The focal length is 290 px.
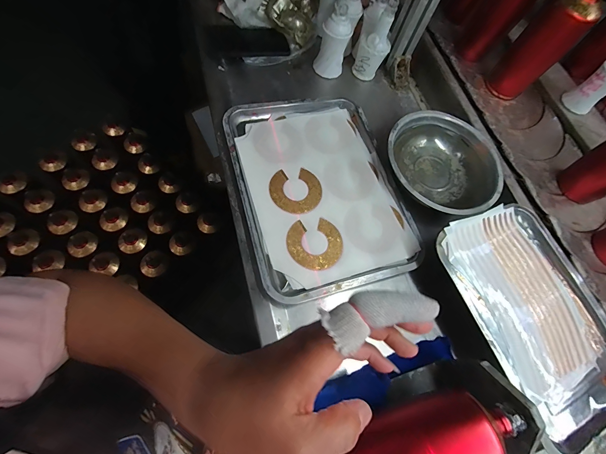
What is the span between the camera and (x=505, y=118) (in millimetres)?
586

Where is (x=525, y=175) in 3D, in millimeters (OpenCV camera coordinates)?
(416, -98, 542)

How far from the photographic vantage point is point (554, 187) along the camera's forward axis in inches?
21.66

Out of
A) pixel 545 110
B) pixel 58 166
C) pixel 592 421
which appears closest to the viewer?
pixel 592 421

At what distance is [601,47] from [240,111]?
31.26 inches

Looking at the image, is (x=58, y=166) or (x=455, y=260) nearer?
(x=455, y=260)

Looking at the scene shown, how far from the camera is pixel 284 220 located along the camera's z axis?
1.457 feet

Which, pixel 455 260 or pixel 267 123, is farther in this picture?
pixel 267 123

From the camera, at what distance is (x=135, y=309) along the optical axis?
0.820 feet

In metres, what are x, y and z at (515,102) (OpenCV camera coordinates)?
(0.455, -0.266, 0.619)

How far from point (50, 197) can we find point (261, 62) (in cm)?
74.7

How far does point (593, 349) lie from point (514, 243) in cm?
17.3

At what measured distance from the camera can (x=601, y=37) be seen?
2.059 feet

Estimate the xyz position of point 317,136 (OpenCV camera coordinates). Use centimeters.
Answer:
(2.6, -16.4, 52.2)

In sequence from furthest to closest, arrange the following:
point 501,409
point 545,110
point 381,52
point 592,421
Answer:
point 545,110 > point 381,52 > point 592,421 > point 501,409

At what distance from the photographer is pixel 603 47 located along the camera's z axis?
63.0cm

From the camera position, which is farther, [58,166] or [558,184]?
[58,166]

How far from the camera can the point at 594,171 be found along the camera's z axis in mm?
501

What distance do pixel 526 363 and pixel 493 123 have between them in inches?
17.23

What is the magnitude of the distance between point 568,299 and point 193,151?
0.960 m

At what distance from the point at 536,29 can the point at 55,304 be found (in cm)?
81.2

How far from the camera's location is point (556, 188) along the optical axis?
1.803ft

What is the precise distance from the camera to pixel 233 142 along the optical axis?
46.9 centimetres
